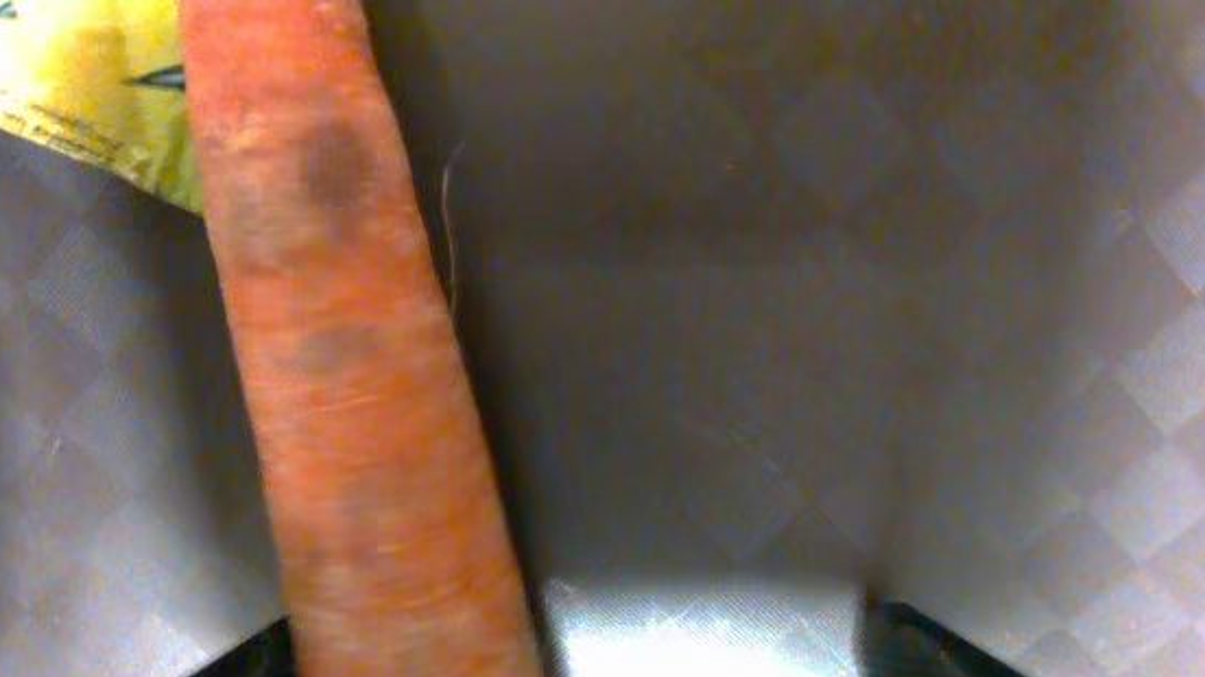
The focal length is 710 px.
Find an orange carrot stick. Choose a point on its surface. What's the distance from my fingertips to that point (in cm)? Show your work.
Where the fingertips would meet: at (585, 646), depth: about 9.5 cm
Orange carrot stick: at (400, 575), depth: about 7.4 cm
Forward = object depth - fingertip depth = 7.4 - 9.5 = -2.1 cm
Right of the fingertips: about -1.9 cm
Down from the fingertips: about -1.5 cm
Total distance = sqrt(forward^2 + right^2 + down^2) = sqrt((-2.1)^2 + (-1.9)^2 + (-1.5)^2) = 3.2 cm
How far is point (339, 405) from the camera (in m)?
0.072
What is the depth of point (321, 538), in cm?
7.4
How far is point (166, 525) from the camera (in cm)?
9.4
